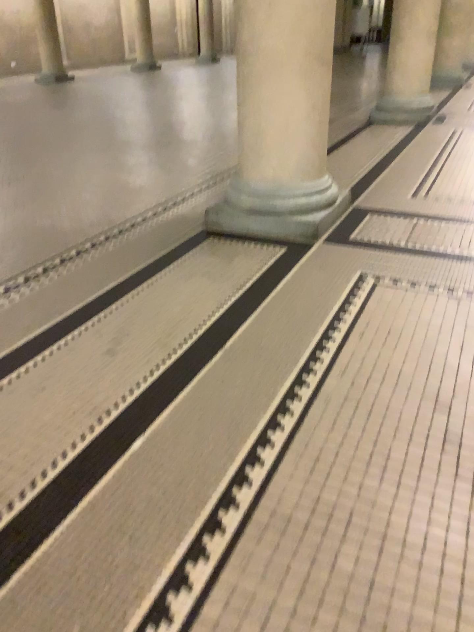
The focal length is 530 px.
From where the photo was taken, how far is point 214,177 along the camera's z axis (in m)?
4.23

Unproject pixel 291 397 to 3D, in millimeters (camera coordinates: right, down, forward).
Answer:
(181, 289, 1718)

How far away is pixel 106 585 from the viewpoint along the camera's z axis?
1.14 meters

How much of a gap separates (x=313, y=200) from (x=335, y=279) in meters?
0.70

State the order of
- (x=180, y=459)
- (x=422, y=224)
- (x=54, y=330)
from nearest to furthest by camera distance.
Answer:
(x=180, y=459) → (x=54, y=330) → (x=422, y=224)

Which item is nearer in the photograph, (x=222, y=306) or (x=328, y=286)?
(x=222, y=306)

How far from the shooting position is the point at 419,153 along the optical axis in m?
4.82

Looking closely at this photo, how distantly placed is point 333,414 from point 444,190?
2.85 meters

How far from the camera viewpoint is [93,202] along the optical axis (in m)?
3.78

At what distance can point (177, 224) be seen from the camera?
329 cm

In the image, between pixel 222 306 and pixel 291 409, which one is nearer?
pixel 291 409

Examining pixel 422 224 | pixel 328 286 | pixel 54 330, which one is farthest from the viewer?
pixel 422 224

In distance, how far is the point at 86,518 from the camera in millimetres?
1290

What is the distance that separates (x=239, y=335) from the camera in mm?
2082

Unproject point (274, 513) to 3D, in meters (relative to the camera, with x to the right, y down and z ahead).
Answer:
(0.09, 0.51, 1.30)

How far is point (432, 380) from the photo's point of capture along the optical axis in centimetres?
179

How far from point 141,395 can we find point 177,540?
598mm

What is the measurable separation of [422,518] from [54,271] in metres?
2.08

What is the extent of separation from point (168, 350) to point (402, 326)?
941 mm

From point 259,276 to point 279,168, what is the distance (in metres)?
0.77

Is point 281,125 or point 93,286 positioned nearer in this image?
point 93,286

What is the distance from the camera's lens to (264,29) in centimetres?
265

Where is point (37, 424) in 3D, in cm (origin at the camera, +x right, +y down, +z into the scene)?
(-61, 35, 161)
